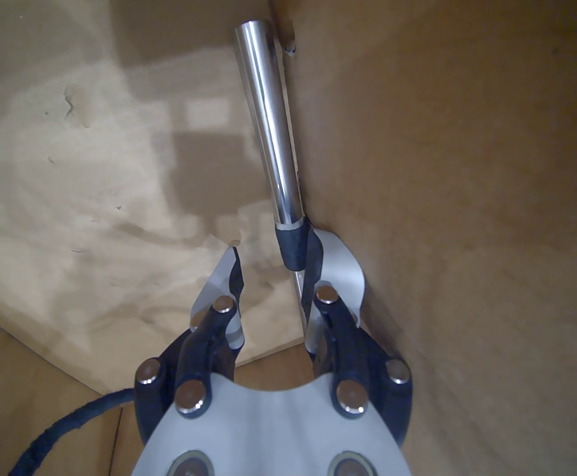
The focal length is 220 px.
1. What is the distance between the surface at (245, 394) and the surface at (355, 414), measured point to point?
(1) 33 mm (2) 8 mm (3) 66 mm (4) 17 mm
1
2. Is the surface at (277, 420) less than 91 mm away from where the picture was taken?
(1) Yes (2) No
1
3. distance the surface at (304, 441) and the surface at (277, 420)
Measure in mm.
9 mm.
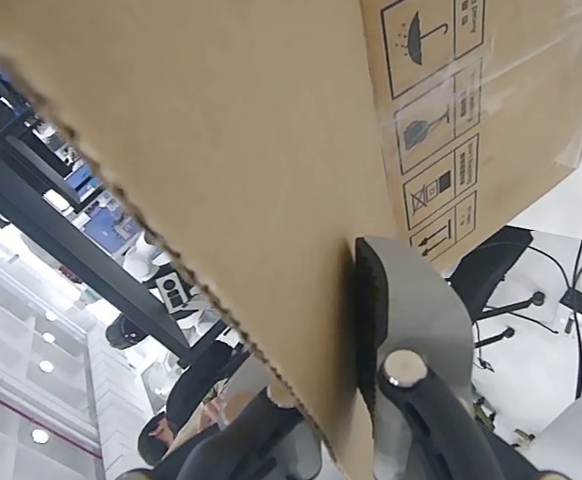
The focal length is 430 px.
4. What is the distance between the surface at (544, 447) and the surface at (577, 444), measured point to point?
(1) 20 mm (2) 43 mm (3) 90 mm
2
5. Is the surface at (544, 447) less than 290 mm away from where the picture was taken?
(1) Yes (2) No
2
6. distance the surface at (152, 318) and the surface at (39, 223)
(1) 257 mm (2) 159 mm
1
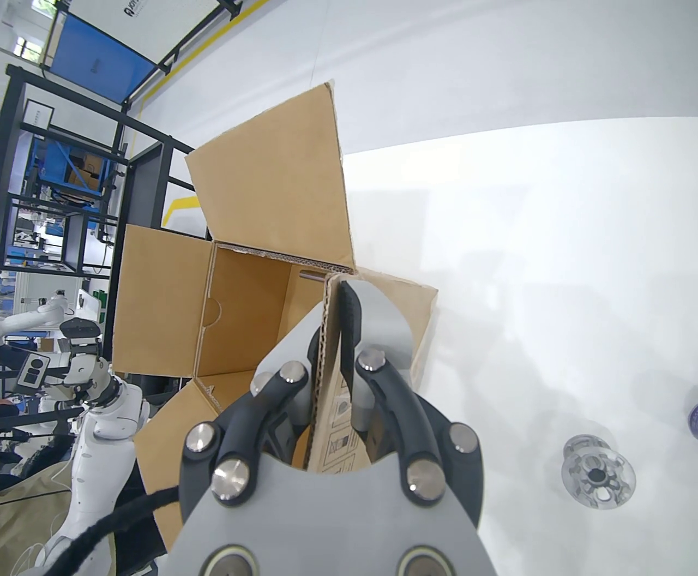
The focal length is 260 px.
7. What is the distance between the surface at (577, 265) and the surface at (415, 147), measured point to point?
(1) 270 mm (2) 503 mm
1
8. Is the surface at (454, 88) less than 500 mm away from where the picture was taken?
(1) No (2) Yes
1
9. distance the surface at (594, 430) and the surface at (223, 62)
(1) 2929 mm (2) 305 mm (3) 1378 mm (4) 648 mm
1
